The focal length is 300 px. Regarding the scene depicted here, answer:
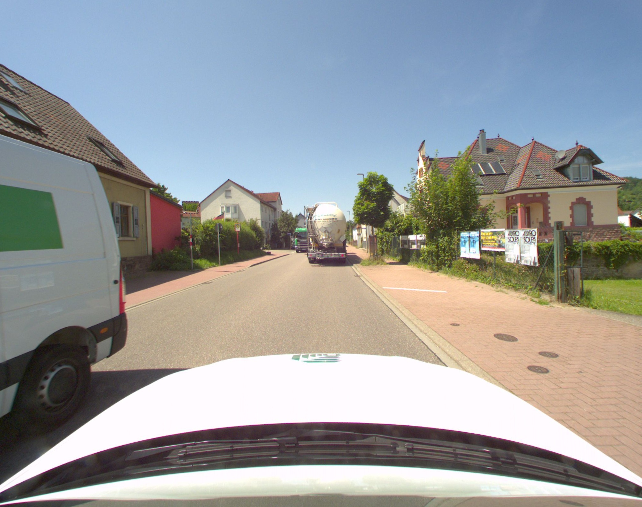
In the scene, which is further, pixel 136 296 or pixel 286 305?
pixel 286 305

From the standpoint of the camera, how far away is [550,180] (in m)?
28.2

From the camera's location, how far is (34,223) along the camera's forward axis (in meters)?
2.40

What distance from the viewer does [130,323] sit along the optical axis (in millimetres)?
3484

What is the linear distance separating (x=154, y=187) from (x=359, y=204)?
1141cm

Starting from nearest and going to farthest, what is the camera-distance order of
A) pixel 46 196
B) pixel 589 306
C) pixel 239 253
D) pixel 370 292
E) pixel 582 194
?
1. pixel 46 196
2. pixel 589 306
3. pixel 370 292
4. pixel 239 253
5. pixel 582 194

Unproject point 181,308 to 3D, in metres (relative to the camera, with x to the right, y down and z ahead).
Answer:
(-3.46, 1.31, 7.34)

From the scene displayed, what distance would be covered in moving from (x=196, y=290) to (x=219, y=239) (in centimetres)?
934

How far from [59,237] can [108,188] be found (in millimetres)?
1006

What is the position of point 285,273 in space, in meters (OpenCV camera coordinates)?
(-1.79, 0.94, 14.73)

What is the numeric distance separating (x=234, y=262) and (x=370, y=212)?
1140 centimetres

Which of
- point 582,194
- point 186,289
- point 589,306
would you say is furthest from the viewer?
point 582,194

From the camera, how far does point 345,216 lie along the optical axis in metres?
18.0

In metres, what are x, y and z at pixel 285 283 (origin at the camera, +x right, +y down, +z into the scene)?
(-1.32, 1.06, 10.94)

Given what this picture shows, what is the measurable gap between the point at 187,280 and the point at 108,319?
403 inches

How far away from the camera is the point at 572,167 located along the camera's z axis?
2807 cm

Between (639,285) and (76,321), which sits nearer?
(76,321)

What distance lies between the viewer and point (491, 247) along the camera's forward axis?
8.80m

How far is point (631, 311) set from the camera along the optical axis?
20.9 feet

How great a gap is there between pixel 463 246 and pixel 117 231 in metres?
10.2

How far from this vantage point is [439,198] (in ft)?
37.3

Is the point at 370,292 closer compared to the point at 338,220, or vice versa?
the point at 370,292

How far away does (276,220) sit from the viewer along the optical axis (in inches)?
2417
